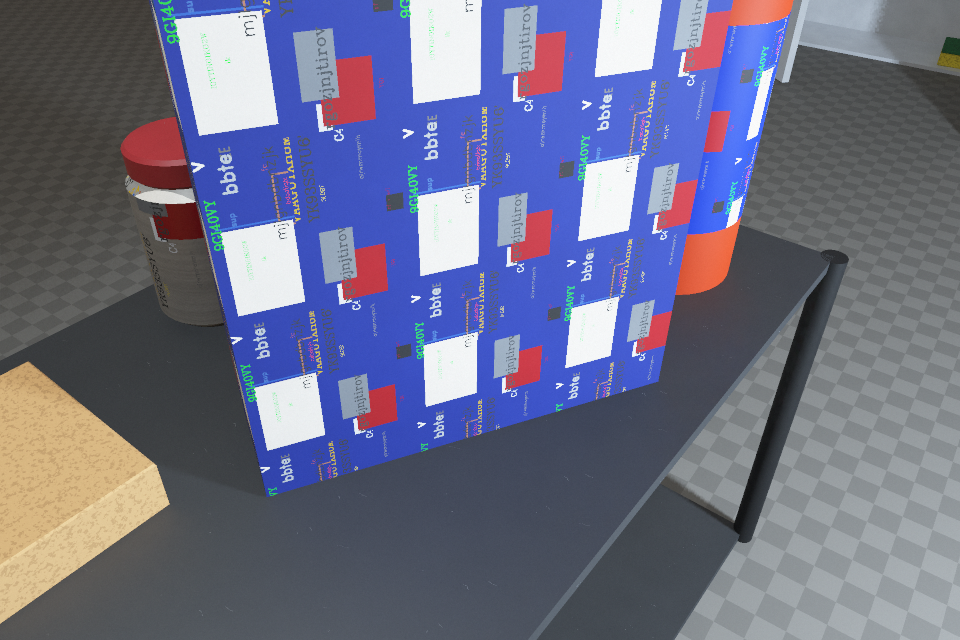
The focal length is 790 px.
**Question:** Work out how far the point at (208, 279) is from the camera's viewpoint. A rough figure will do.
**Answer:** 0.40 m

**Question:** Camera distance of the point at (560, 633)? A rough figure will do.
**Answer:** 0.57 m

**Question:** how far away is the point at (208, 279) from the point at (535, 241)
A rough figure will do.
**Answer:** 0.18 m

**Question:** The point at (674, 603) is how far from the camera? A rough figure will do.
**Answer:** 0.59 m

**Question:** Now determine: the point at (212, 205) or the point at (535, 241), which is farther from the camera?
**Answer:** the point at (535, 241)

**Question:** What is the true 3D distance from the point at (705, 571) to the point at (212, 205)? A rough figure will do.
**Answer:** 0.50 m

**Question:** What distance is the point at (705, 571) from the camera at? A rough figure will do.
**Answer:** 0.61 m

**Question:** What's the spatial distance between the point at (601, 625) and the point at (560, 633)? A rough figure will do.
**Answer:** 0.03 m

